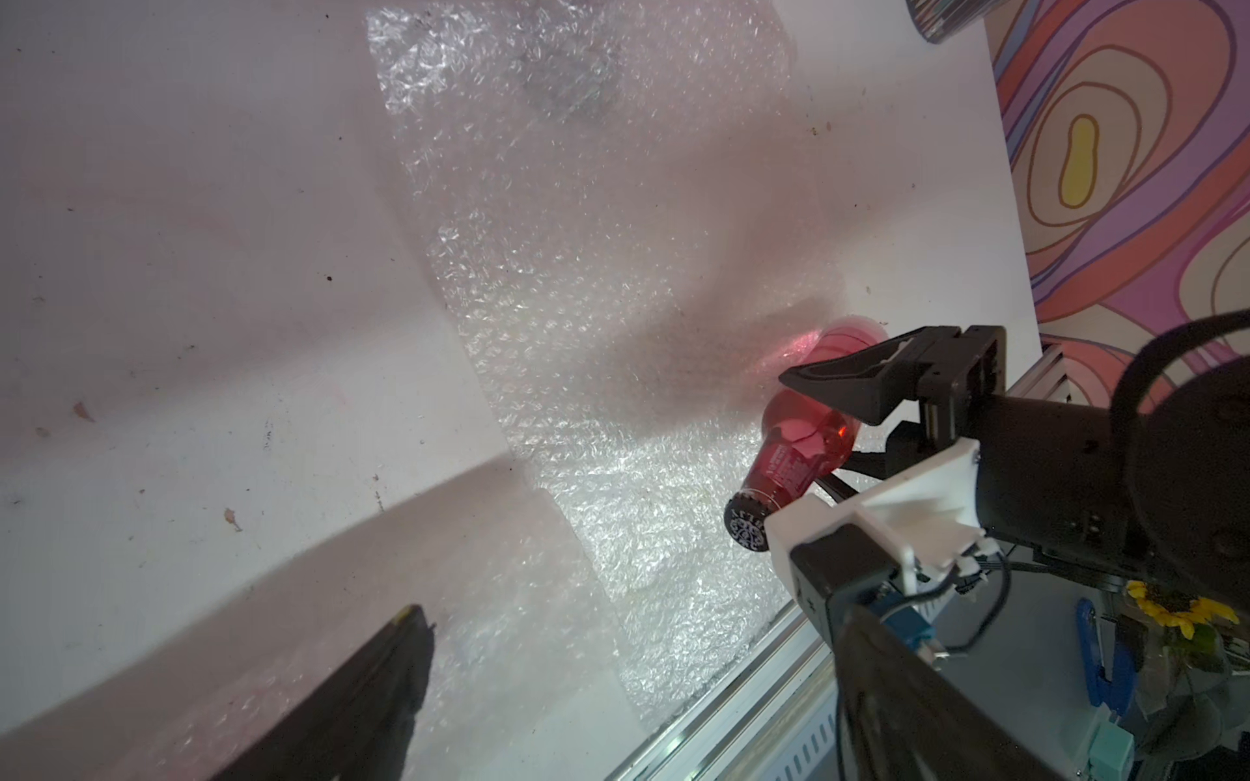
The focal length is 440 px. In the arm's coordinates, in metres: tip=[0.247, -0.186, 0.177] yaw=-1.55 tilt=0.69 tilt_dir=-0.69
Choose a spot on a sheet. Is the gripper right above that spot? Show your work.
Sheet: at (608, 302)
Going straight down, the gripper lands at: (483, 493)
Gap right in the image ≈ 0.074 m
Gap up in the image ≈ 0.104 m
Image right, in the arm's axes = (cos(yaw), sin(yaw)) = (cos(-1.55), sin(-1.55)) = (0.021, -1.000)
Image up, in the arm's axes = (-sin(yaw), cos(yaw)) = (1.000, 0.021)
Move = gap right × image right + gap up × image up = 0.074 × (0.021, -1.000) + 0.104 × (1.000, 0.021) = (0.106, -0.072) m
New position = tip + move = (0.247, -0.186) + (0.106, -0.072) = (0.353, -0.258) m
Distance to move = √(0.106² + (-0.072)²) = 0.128 m
Lined up (within 0.02 m)? 0.128 ≥ 0.02, so no
